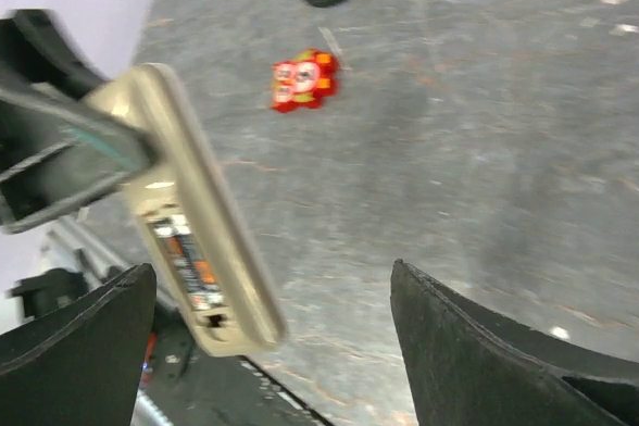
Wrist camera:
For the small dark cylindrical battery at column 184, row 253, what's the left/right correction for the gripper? 0.038 metres to the left
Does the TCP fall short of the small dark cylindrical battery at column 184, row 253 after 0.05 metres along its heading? no
